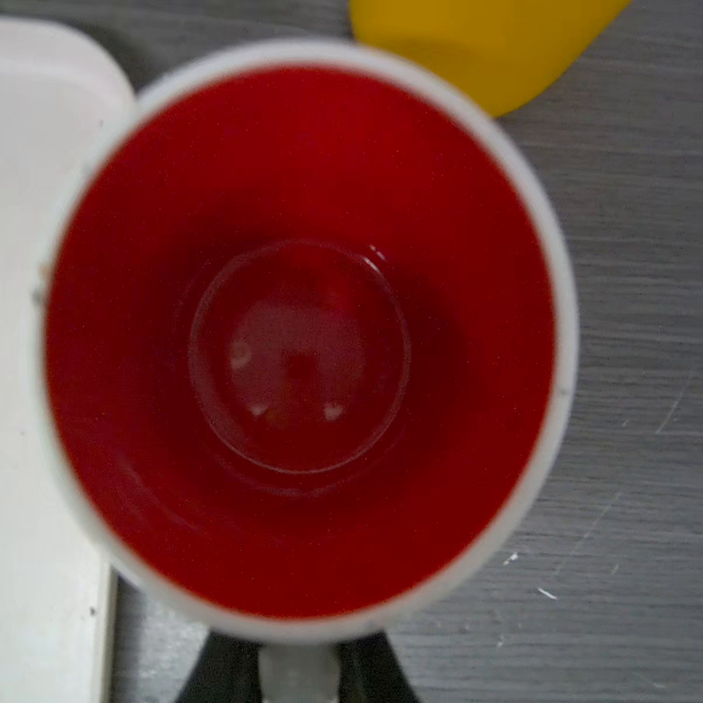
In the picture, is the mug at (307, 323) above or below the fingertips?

The mug at (307, 323) appears above the fingertips in the picture.

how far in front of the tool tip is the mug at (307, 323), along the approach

I'd say 5.4 cm.

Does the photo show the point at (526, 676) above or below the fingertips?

In the photo, the point at (526, 676) is below the fingertips.

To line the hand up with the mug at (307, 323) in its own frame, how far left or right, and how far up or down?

Move the gripper 0.4 cm left and 4.0 cm up.

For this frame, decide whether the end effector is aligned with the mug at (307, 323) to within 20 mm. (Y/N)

N

